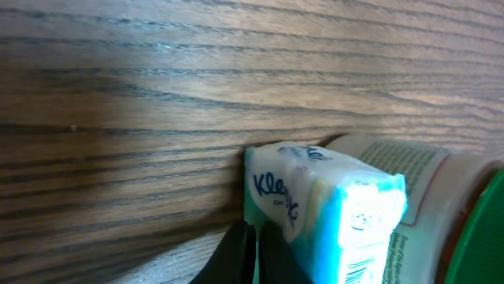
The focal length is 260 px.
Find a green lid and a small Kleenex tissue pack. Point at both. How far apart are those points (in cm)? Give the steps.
Green lid: pixel (476, 264), depth ≈ 6.3 cm
Small Kleenex tissue pack: pixel (329, 197), depth ≈ 6.7 cm
Difference in the image plane ≈ 3.9 cm
Depth difference = 6.7 - 6.3 = 0.4 cm
Straight-line distance = √(difference in the image plane² + depth difference²) = √(3.9² + 0.4²) = 3.9 cm
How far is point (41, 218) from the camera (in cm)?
7.1
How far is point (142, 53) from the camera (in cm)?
7.7
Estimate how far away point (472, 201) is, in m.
0.07
